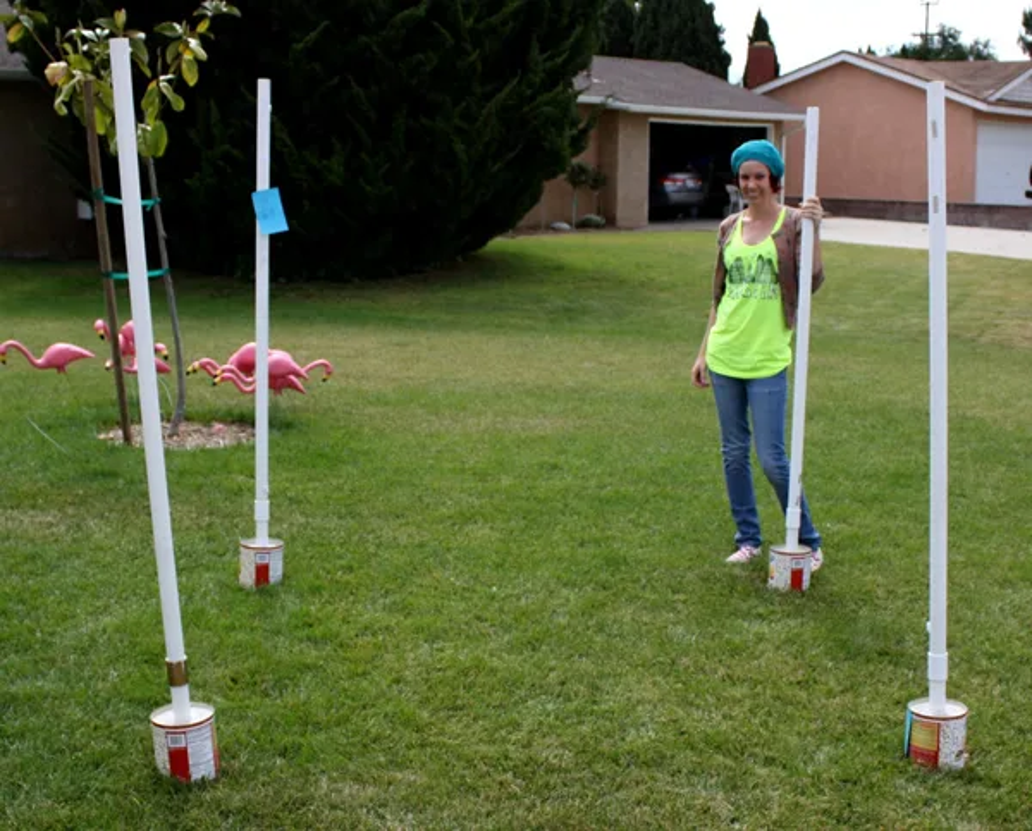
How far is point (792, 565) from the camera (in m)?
5.070
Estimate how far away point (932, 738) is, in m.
3.555
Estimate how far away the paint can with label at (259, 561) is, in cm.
503.1
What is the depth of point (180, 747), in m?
3.426
